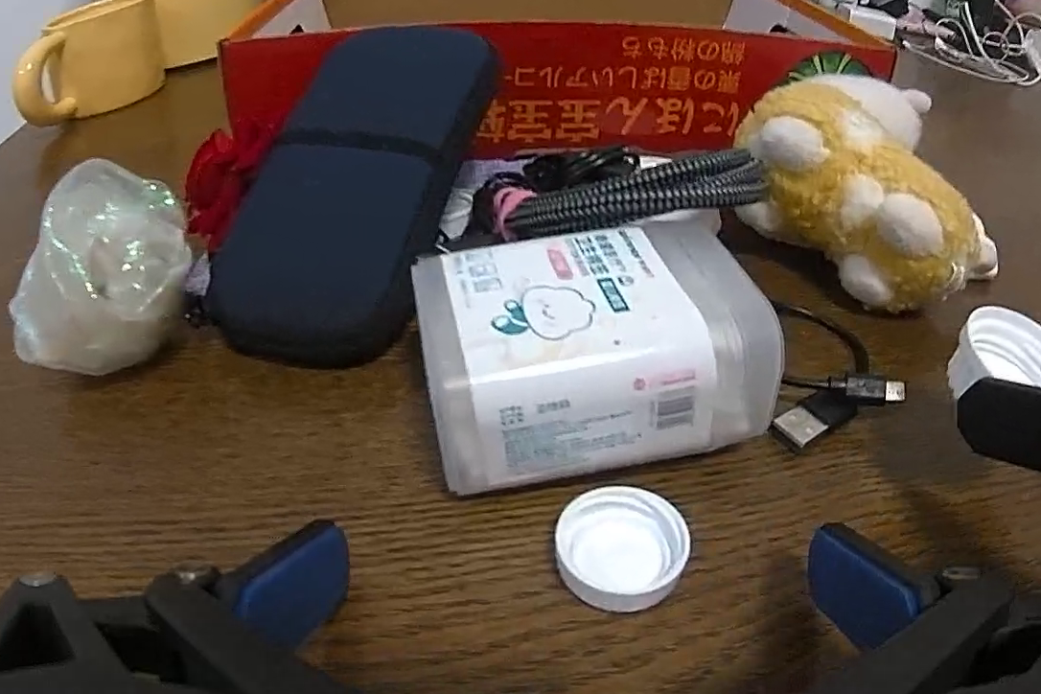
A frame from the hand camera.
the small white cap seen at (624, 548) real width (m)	0.030
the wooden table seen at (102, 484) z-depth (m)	0.165
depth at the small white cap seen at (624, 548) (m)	0.155
